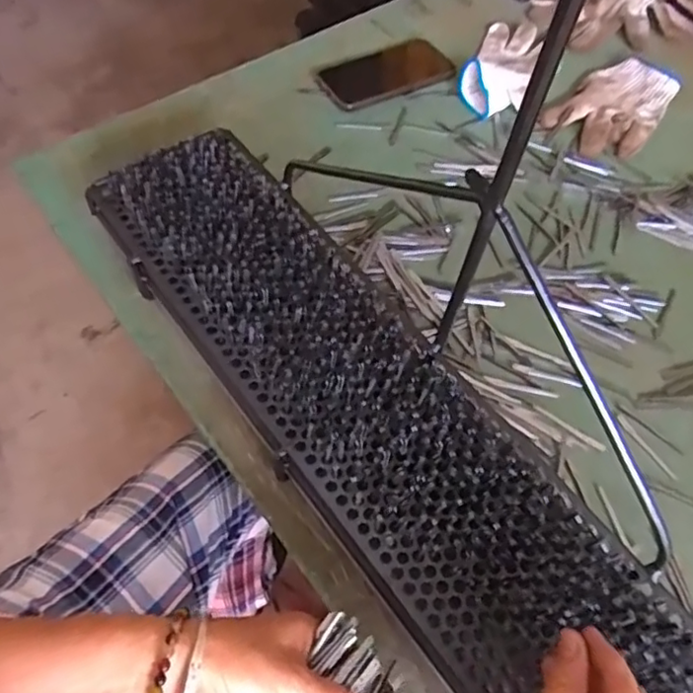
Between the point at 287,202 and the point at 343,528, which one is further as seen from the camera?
the point at 287,202

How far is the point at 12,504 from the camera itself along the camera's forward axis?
3.524 ft

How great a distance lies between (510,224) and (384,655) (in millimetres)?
298

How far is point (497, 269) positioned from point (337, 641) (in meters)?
0.394

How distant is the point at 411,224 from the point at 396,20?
1.169ft

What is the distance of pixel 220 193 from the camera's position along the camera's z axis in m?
0.520

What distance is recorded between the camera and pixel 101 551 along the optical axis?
1.662 feet

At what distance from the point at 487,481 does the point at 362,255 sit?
0.272m

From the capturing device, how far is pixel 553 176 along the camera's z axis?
2.200 feet

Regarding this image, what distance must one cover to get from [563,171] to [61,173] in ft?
1.768

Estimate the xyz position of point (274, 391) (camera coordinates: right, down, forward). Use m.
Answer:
(-0.052, 0.033, 0.445)

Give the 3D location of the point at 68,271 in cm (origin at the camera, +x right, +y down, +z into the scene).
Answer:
(-57.0, -15.3, 124.3)

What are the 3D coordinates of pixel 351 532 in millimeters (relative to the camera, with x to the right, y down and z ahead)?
(4, 123, 400)

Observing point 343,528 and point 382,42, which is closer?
point 343,528

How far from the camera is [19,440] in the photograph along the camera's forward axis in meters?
1.122

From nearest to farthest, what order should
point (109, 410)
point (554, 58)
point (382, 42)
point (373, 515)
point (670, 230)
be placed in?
point (554, 58) → point (373, 515) → point (670, 230) → point (382, 42) → point (109, 410)

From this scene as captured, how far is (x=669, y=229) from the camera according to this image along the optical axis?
2.101 ft

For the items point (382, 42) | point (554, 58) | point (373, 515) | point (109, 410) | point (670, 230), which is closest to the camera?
point (554, 58)

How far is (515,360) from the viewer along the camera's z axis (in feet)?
1.804

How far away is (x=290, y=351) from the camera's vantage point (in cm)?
45.2

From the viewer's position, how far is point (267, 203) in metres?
0.522

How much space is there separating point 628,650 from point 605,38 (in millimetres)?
769

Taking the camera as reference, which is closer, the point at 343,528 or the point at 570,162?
the point at 343,528
